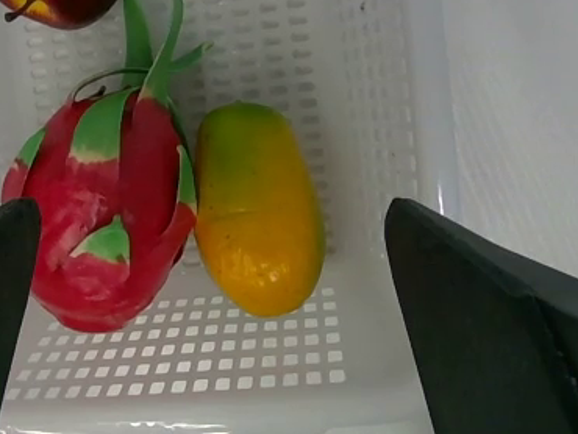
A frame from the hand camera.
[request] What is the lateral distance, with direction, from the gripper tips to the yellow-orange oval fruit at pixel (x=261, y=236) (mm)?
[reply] From here, 23 millimetres to the right.
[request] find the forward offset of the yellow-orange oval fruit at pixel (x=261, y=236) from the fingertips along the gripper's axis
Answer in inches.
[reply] That'd be 2.7 inches.
